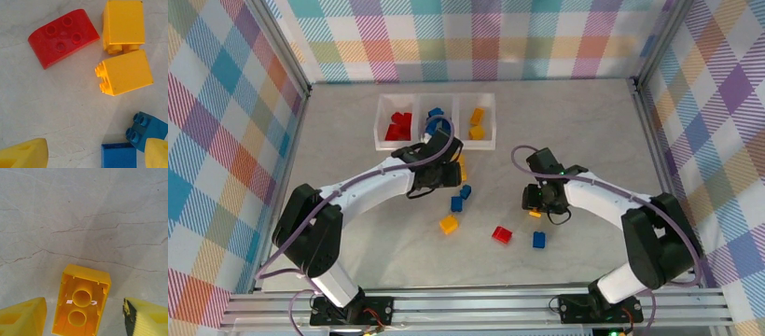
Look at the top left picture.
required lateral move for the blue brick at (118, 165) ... right
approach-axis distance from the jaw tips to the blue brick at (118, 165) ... 4.6 centimetres
